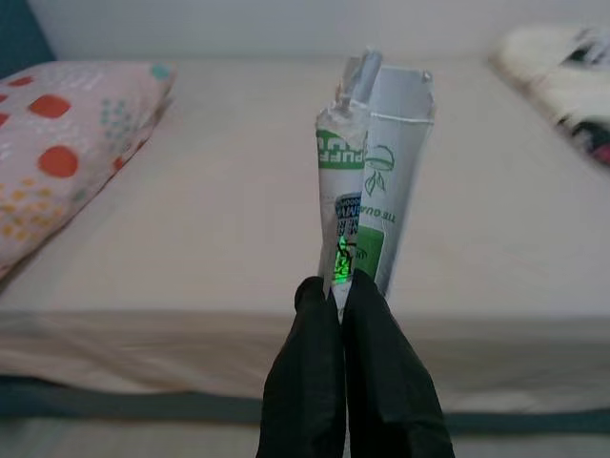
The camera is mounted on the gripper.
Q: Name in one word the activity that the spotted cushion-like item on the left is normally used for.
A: Sleeping
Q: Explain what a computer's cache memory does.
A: It keeps frequently used data close to the processor so it can be accessed quickly.
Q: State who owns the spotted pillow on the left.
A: Can't tell from the photo.
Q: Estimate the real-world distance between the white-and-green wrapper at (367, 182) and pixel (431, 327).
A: It comes to 437 mm.
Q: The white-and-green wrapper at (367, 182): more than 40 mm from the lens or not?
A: yes
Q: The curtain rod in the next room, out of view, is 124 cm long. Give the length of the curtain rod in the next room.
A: The curtain rod is 124 cm long.
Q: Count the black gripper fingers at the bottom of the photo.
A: There are two black gripper fingers.
